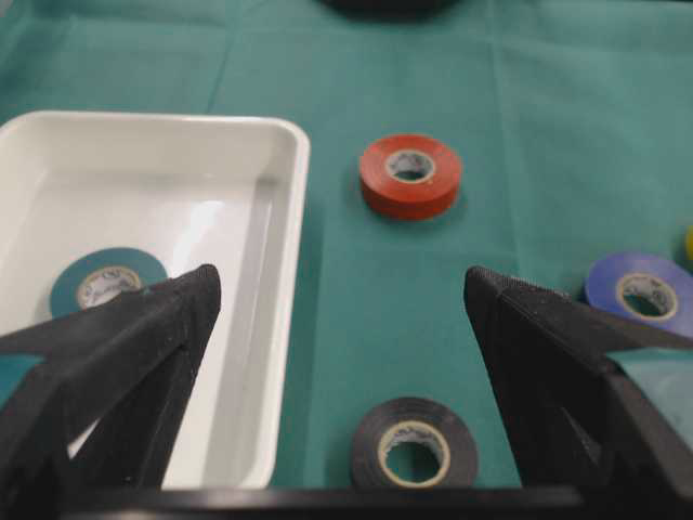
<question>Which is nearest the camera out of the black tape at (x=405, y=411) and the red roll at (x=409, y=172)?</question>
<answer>the black tape</answer>
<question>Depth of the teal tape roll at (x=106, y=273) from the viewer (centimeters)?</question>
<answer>~43.5 cm</answer>
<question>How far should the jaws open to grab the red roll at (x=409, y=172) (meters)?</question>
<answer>~0.072 m</answer>
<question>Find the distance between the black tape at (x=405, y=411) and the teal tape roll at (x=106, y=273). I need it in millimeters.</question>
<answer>~206 mm</answer>
